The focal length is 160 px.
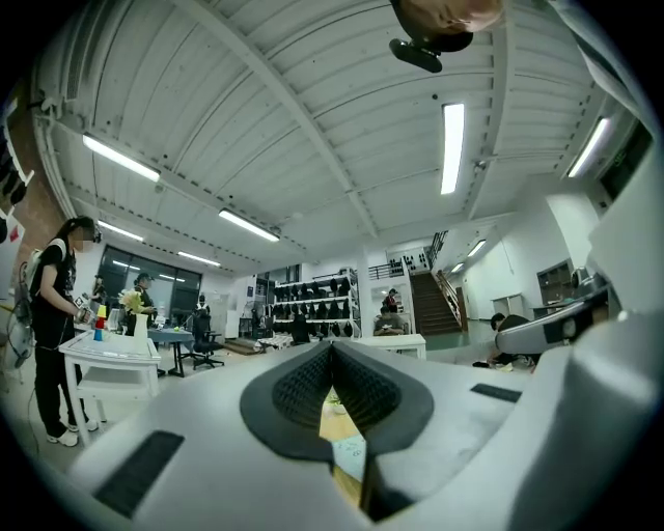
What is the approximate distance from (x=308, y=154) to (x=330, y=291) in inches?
101.12

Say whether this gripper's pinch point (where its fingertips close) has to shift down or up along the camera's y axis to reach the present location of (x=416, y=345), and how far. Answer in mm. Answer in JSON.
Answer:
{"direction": "down", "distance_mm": 758}

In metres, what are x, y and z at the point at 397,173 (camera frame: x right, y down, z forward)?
(0.985, -1.341, 1.985)

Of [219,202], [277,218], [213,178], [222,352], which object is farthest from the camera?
[222,352]

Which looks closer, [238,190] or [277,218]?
[238,190]

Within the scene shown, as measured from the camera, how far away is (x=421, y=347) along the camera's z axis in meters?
1.357

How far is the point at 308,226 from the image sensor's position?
10.793 ft

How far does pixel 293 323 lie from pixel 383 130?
3216mm

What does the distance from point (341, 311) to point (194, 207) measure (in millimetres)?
3459

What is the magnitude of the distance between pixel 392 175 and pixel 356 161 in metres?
0.613

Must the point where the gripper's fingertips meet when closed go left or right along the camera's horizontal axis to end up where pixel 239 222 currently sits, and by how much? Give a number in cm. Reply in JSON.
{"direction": "left", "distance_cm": 147.1}

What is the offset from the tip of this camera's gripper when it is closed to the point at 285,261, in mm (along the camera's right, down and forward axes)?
(-1397, -175, 4714)

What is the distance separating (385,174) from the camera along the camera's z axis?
2.021 metres

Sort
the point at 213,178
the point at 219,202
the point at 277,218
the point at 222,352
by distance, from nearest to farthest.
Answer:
the point at 213,178 < the point at 219,202 < the point at 277,218 < the point at 222,352

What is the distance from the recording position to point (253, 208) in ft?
8.533

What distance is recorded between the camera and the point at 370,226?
3.053 meters

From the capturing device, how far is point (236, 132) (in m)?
1.275

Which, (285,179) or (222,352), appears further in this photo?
(222,352)

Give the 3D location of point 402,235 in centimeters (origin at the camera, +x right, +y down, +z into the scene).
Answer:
(161.9, -67.2, 331.3)

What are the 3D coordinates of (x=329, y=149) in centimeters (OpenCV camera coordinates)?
(-0.7, -128.3, 150.1)

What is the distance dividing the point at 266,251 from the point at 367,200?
3.101 meters

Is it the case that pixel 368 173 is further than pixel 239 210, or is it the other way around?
pixel 239 210

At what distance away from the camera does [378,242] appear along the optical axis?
3.544m

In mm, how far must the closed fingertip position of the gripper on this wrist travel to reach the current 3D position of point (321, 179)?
2390

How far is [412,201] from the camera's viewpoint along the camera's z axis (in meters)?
2.560

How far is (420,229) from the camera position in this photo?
3.136 m

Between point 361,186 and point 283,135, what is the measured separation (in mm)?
1303
